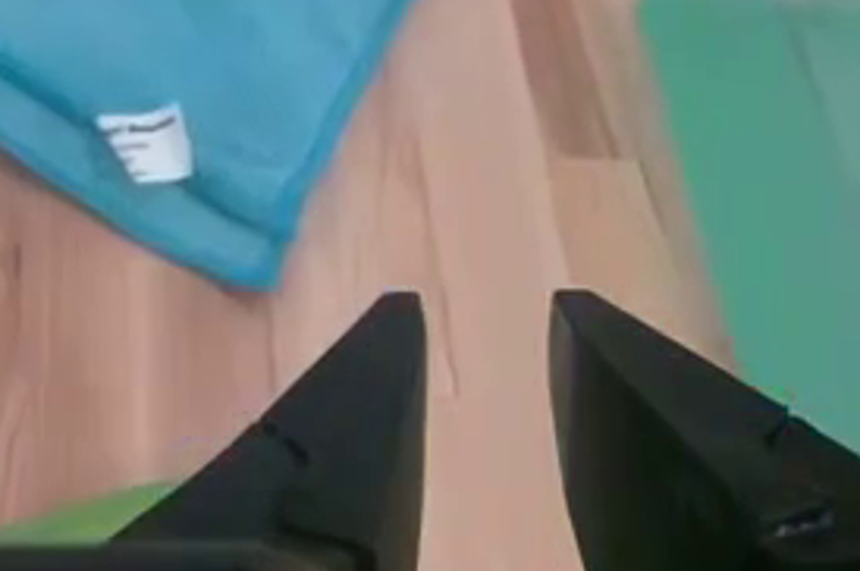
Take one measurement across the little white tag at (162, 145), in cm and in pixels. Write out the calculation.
Physical span ≈ 2.1 cm
Edge pixels: (116, 153), (190, 141)
Span in pixels = √((190 − 116)² + (153 − 141)²) = 75 px
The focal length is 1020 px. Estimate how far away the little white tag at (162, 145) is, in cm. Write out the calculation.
Distance = focal length × physical span / span in pixels = 1020 × 2.1 / 75 = 28.6 cm
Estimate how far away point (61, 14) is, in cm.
30.2
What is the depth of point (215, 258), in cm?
28.3
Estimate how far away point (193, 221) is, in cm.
28.6
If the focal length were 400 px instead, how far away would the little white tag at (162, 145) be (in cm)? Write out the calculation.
Distance = focal length × physical span / span in pixels = 400 × 2.1 / 75 = 11.2 cm
